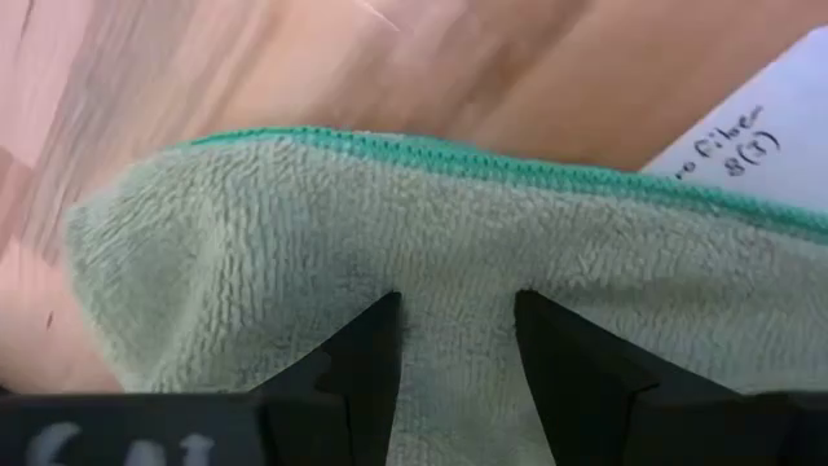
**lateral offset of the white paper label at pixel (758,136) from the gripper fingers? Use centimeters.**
6.2cm to the right.

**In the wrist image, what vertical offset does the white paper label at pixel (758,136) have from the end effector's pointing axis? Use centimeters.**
4.5cm up.

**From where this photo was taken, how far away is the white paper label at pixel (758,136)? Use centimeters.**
~8.8cm.

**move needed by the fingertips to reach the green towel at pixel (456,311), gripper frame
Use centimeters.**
0.0cm to the left; 0.1cm down; 0.1cm forward.

